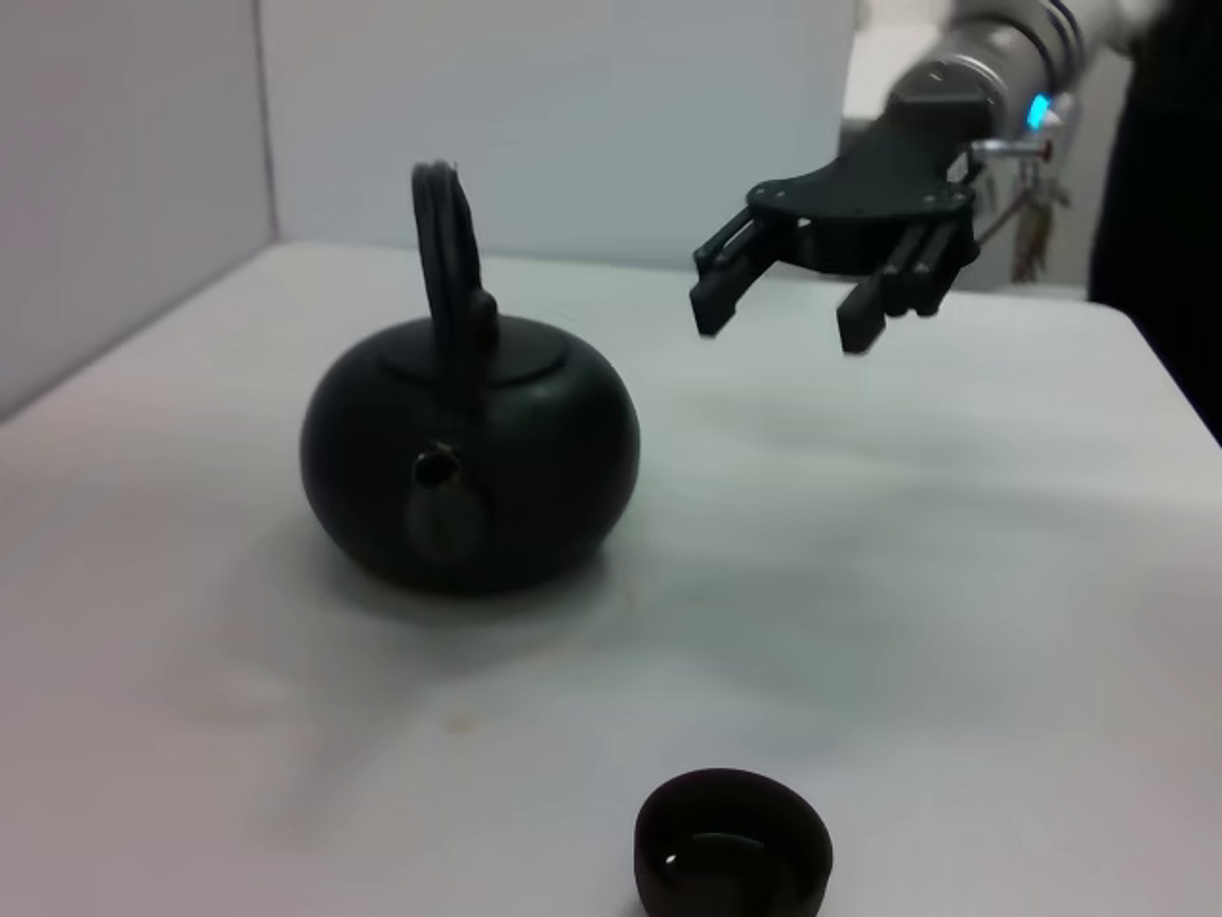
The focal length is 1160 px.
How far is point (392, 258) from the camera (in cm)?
80.5
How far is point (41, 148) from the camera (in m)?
0.580
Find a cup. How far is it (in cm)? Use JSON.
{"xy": [736, 849], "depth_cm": 32.5}
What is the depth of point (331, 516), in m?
0.417
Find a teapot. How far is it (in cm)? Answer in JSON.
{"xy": [468, 461], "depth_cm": 38.9}
